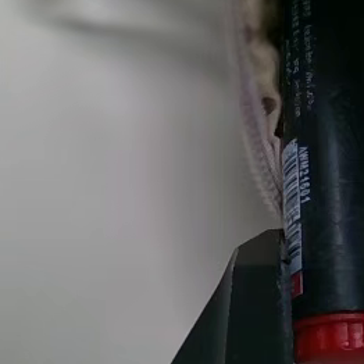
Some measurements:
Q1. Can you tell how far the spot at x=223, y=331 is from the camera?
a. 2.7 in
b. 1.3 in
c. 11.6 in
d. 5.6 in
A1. a.

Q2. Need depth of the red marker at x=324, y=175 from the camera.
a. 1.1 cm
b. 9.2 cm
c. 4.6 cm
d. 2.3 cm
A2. b.

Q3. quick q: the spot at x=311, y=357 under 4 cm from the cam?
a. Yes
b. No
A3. b.

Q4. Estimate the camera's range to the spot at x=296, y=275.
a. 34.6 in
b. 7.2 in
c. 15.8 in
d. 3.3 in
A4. d.

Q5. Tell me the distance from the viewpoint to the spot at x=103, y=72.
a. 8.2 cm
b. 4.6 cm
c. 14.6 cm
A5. c.

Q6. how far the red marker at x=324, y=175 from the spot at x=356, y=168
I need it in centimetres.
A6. 0.6 cm

